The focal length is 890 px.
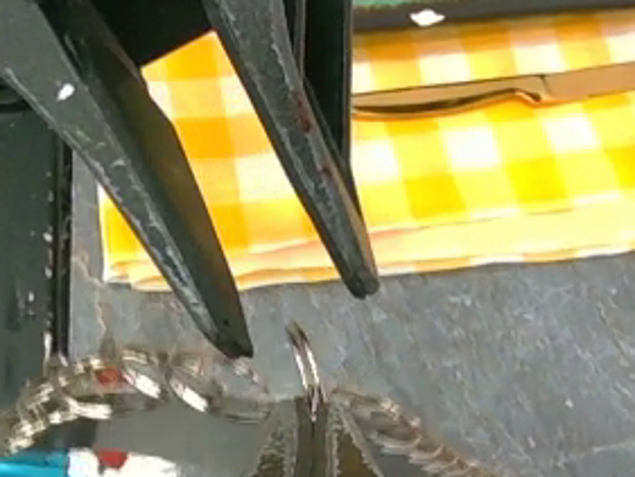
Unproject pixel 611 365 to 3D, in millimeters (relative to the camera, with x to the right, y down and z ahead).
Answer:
(133, 57, 394)

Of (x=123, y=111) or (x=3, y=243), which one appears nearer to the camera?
(x=123, y=111)

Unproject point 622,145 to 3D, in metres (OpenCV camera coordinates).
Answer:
(0.154, -0.046, 0.448)

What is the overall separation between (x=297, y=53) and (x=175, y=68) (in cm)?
31.4

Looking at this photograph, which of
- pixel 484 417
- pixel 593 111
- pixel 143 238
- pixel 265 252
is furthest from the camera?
pixel 593 111

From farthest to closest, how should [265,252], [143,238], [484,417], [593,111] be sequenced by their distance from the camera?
[593,111] → [265,252] → [484,417] → [143,238]

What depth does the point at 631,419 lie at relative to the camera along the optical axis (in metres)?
0.381

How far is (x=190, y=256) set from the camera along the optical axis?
0.505ft

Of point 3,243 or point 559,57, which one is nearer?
point 3,243

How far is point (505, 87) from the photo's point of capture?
46.3 centimetres

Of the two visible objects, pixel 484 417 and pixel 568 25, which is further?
pixel 568 25

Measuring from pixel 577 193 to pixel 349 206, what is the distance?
305 millimetres

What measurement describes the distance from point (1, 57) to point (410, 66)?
34.2cm

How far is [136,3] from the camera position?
191 millimetres

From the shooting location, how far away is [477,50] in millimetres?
474

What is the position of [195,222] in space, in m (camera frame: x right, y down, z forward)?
(-0.022, -0.003, 0.163)

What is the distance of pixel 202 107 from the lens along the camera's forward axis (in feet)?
1.473

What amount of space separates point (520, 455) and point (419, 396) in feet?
0.164

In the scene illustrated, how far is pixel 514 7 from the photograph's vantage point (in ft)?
1.543

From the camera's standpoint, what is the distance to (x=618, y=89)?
46.6 cm

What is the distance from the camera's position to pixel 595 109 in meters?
0.458

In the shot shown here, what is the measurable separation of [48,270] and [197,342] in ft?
0.257

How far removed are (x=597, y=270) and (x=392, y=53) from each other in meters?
0.155
